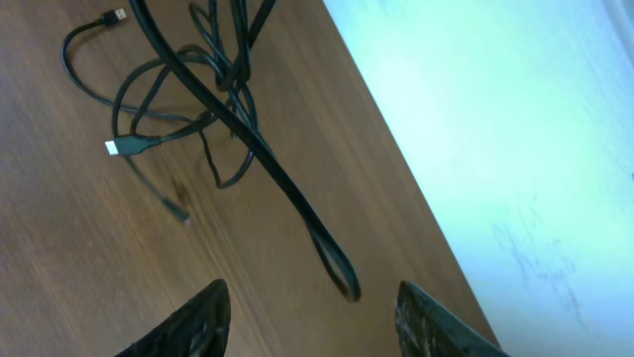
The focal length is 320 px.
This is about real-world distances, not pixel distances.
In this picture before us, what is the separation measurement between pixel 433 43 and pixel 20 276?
24.70 inches

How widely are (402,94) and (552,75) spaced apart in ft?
0.783

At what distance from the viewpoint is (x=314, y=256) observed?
52.9cm

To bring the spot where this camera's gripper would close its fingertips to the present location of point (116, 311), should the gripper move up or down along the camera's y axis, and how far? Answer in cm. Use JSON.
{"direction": "down", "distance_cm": 13.0}

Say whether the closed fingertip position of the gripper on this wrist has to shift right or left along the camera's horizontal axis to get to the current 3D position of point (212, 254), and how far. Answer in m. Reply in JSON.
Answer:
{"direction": "left", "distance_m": 0.145}

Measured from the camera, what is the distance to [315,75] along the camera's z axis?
60.3cm

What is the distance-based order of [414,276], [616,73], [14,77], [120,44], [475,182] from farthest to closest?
[414,276] > [475,182] > [120,44] > [14,77] > [616,73]

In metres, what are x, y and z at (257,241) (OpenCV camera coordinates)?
(-0.087, 0.097, 0.490)

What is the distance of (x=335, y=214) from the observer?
0.562m

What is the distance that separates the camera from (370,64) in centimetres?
62.1

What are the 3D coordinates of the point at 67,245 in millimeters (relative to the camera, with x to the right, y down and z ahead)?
(-297, 82, 384)

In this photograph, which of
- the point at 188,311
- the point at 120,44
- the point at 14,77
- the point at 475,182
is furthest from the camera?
the point at 475,182

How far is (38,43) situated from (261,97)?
0.299m

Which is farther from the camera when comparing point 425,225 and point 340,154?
point 425,225

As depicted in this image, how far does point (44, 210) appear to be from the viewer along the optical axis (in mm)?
380

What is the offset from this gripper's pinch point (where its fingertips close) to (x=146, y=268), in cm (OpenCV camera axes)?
(-21.9, 8.3, 32.1)

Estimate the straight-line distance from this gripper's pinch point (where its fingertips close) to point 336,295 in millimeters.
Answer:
467

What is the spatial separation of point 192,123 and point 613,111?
54.1 cm

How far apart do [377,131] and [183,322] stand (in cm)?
61.1

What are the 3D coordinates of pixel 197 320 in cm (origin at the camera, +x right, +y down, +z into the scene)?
(-2.6, 3.1, 7.0)

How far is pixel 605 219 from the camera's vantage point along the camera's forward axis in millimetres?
425

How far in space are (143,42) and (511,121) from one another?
0.552 m

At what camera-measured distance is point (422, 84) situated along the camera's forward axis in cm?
55.2

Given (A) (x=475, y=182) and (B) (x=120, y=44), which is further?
(A) (x=475, y=182)

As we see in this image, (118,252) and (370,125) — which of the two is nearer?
(118,252)

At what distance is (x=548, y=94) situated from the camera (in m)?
0.413

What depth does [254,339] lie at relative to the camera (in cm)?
45.9
